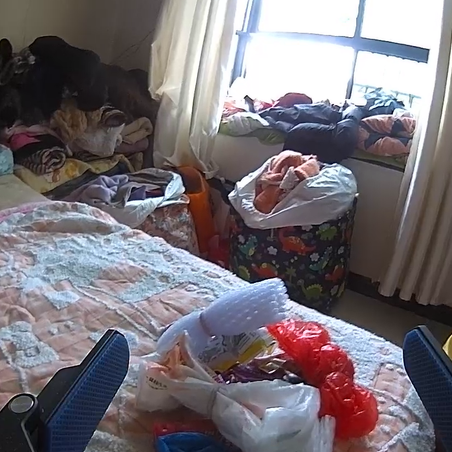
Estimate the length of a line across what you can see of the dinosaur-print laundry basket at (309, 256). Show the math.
Physical size ~ 50.3 cm
Opposite edges: (230, 251), (349, 254)
Apparent size = sqrt((349 - 230)**2 + (254 - 251)**2) = 119 px
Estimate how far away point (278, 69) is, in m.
2.285
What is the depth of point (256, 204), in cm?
127.2
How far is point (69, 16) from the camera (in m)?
1.704
